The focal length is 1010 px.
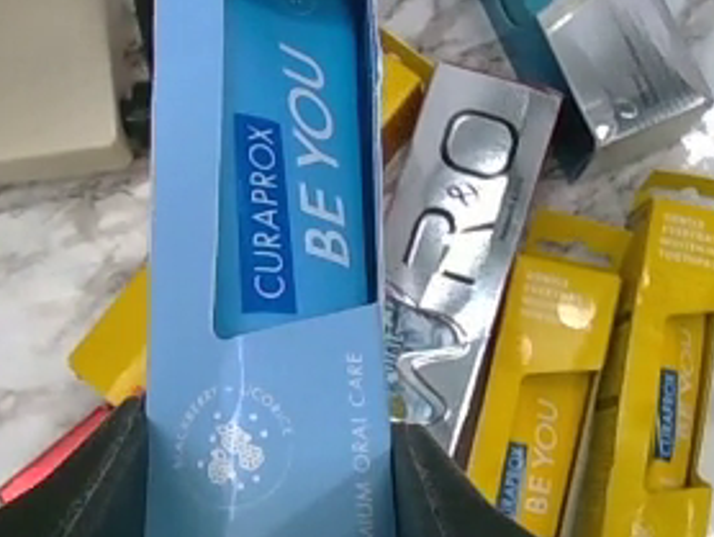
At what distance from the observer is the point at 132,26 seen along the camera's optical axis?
0.38 metres

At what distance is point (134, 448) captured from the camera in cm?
12.6

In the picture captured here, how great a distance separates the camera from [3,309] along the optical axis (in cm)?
38.0

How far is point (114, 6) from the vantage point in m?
0.38

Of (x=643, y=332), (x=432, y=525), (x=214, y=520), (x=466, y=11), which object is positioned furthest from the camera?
(x=466, y=11)

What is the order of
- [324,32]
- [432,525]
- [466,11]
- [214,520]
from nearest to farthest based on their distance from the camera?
[432,525] → [214,520] → [324,32] → [466,11]

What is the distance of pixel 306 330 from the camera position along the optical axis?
5.35 inches

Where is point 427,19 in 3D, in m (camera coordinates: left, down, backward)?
(-0.028, -0.099, -0.408)

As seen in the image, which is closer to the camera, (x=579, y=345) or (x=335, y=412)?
(x=335, y=412)

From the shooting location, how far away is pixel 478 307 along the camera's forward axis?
34.1cm

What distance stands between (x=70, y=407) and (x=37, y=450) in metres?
0.02

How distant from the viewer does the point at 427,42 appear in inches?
15.97

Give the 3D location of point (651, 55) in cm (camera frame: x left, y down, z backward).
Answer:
(-10.4, -7.5, -36.1)

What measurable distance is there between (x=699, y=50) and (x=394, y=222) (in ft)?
0.51

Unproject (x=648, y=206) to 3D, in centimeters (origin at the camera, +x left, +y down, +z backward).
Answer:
(-10.3, -2.2, -36.0)

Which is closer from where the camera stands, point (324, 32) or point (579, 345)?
point (324, 32)

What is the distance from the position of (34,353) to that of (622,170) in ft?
0.78

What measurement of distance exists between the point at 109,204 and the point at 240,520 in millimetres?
282

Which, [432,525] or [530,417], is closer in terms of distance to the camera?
[432,525]

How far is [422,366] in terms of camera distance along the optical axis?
33.6 cm

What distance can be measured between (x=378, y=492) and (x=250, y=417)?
1.9 cm

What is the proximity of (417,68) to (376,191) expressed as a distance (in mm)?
237

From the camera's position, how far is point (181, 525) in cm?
12.5
